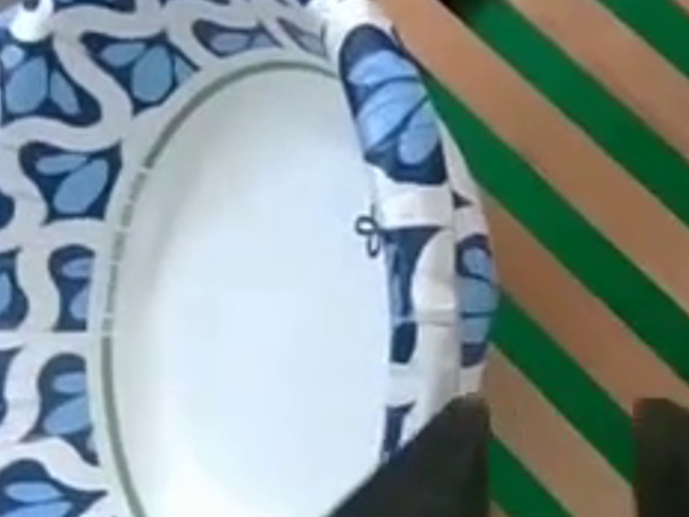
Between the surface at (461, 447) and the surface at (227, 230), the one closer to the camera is the surface at (461, 447).
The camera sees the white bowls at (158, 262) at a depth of 0.26 metres.
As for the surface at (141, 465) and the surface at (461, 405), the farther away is the surface at (141, 465).
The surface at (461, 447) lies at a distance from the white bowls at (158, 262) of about 0.18 metres.
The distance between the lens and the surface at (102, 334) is 0.26 metres.
